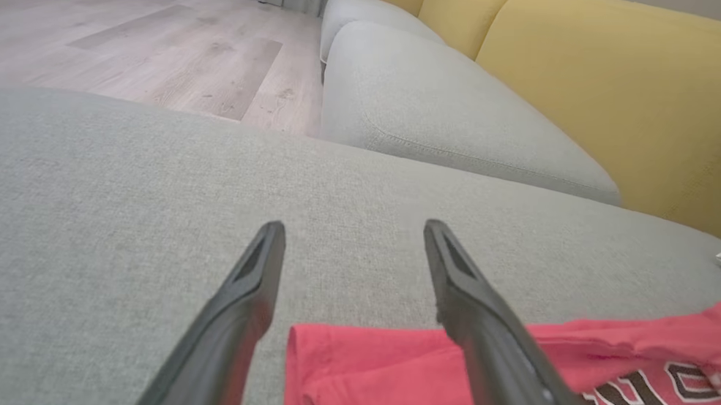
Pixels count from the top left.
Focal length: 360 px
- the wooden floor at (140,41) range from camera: 1.56 m
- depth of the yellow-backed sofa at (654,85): 0.74 m
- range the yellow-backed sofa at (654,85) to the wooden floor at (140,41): 1.87 m
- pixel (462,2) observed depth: 1.86 m
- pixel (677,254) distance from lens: 0.41 m
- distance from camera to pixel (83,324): 0.16 m
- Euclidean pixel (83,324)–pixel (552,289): 0.29 m
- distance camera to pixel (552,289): 0.27 m
